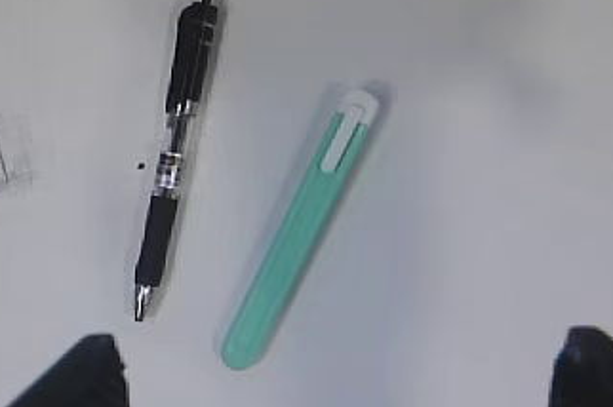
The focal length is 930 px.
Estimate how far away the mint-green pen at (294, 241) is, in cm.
38.7
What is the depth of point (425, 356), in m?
0.38
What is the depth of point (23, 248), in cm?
41.4
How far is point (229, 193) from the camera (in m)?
0.40
